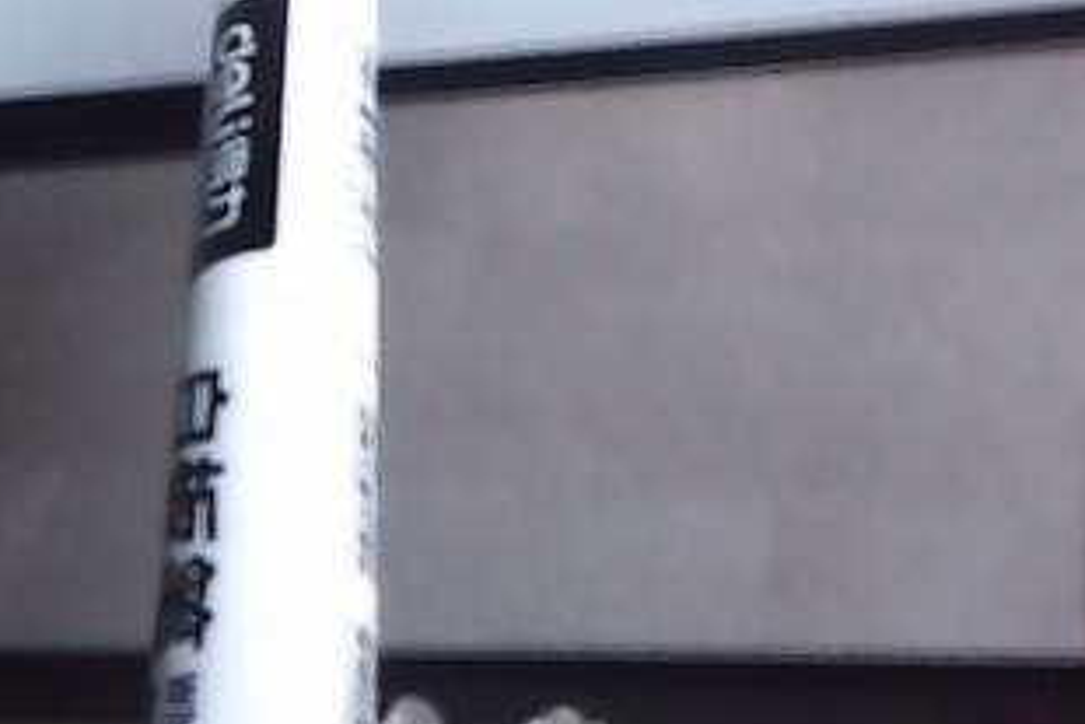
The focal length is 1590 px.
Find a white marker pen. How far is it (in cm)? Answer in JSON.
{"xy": [267, 610], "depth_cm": 9.5}
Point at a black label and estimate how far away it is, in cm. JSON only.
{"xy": [236, 218], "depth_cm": 11.4}
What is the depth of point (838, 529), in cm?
113.0
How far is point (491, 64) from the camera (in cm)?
50.7
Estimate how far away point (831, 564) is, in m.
1.11
